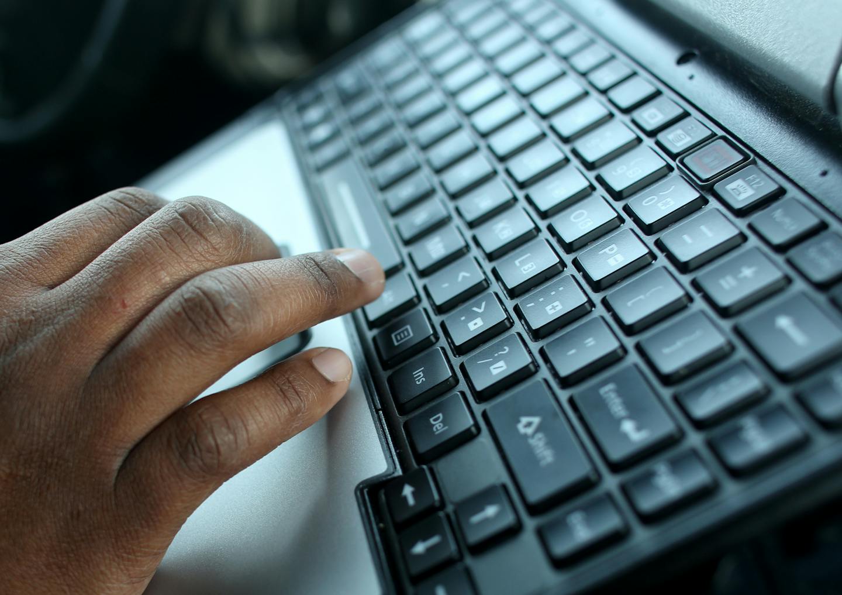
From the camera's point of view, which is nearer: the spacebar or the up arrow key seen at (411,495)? up arrow key
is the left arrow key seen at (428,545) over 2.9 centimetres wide no
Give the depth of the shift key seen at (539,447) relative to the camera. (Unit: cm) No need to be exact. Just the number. 19
